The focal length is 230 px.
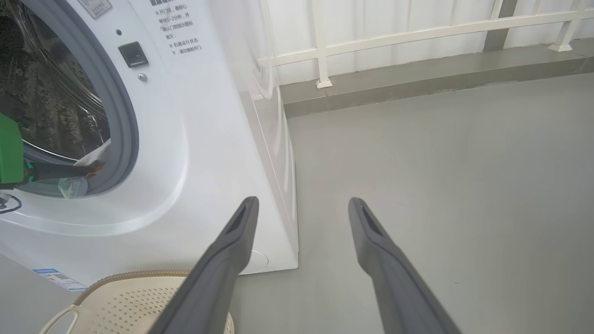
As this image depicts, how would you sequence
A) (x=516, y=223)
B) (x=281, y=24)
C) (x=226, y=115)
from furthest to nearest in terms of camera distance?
(x=281, y=24) > (x=516, y=223) > (x=226, y=115)

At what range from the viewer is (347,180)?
65.1 cm

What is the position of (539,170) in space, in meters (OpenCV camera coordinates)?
(0.613, 0.008, 0.541)

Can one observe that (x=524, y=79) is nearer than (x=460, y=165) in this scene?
No

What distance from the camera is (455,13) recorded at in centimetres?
81.4

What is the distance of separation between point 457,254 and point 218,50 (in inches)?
21.04

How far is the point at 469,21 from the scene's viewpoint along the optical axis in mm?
848

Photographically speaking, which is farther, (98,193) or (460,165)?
(460,165)

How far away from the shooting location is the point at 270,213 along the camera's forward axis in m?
0.338

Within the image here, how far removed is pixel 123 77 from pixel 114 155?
11.0 centimetres

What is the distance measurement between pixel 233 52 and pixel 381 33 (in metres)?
0.884

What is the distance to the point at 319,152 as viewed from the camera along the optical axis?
0.762 metres

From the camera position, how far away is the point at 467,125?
2.406 feet

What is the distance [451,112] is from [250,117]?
2.764ft

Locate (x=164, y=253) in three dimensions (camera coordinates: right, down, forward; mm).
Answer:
(-235, 154, 400)

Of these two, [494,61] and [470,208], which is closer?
[470,208]

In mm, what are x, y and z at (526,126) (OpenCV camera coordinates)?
(709, -126, 665)

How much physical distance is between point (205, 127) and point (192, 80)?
0.164ft

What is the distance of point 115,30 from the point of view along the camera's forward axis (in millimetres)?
195

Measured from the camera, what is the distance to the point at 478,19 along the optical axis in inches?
33.17

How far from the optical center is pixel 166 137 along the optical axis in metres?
0.269

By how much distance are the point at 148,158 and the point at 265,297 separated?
33.8cm

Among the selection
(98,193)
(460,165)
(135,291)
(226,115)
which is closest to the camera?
(226,115)
